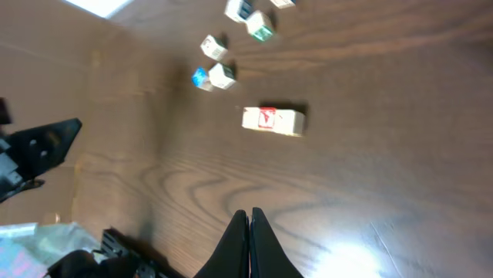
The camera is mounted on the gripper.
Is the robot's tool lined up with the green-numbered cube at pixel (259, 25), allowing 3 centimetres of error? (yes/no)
no
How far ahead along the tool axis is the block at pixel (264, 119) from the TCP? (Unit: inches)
10.5 inches
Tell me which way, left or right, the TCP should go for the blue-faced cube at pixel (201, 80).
left
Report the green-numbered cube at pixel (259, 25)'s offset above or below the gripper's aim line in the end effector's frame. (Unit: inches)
up 2.7 inches
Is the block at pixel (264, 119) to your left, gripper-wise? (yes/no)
no
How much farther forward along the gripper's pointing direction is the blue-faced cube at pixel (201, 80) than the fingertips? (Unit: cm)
39.8 centimetres
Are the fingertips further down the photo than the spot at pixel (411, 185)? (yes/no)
yes
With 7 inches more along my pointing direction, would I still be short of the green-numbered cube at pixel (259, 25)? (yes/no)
yes
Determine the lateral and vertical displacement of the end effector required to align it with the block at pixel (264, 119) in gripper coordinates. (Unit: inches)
right 1.1 inches; down 2.1 inches
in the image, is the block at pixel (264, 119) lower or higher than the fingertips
higher
